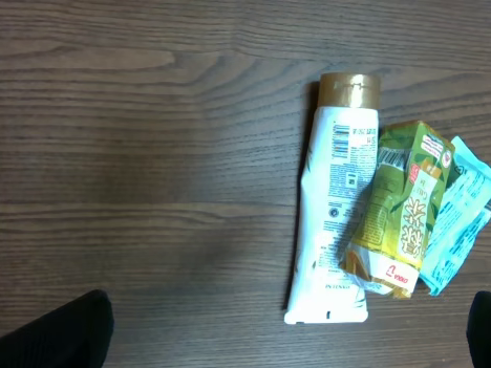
Reading the photo right to left like a line of Arabic text, do you come to the white barcode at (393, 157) before or after the photo's centre?
[1] before [2] after
Answer: 1
A horizontal line sweeps up the photo from the bottom edge. Which of the tube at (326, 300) or the packet at (389, 241) does it touch first?
[1] the packet [2] the tube
Answer: 2
